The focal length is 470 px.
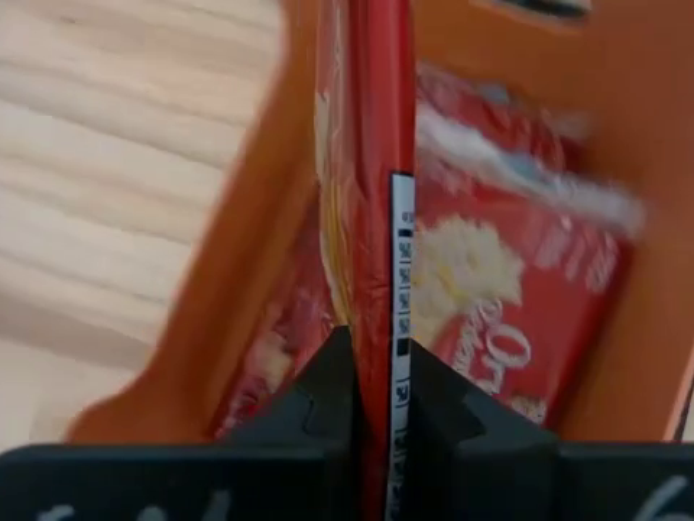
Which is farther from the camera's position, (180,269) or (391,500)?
(180,269)

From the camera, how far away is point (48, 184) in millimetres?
299

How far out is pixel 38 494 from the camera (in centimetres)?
3.4

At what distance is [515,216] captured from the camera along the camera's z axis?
211 millimetres

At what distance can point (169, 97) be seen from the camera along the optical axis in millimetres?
306

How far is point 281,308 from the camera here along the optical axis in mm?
244

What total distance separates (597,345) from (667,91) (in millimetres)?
105

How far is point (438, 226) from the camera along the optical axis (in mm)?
210

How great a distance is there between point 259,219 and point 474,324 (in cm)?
11.6

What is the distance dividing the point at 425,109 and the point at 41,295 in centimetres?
25.8

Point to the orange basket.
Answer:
(677, 217)

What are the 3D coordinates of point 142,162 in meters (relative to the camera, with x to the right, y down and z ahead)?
(-0.133, -0.064, 0.299)

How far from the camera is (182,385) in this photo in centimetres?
22.3

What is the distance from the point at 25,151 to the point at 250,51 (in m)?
0.17

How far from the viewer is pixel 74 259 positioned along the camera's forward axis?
290 mm

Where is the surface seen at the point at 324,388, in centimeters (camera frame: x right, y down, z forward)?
(-0.4, 2.0, 7.3)

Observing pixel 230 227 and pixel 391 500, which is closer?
pixel 391 500

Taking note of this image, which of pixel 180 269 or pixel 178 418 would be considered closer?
pixel 178 418
